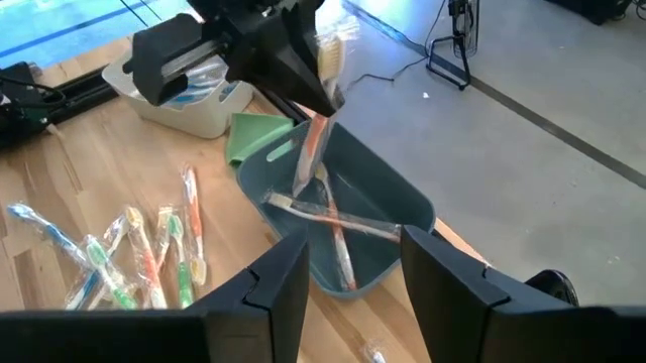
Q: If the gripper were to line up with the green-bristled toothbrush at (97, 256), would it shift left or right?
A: Left
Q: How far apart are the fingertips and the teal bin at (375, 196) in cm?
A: About 30 centimetres
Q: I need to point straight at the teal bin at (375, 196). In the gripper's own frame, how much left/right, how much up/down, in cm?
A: Right: 5 centimetres / down: 10 centimetres
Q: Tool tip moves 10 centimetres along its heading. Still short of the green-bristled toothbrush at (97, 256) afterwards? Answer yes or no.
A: Yes
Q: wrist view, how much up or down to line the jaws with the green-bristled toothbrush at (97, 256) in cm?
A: Down: 15 centimetres
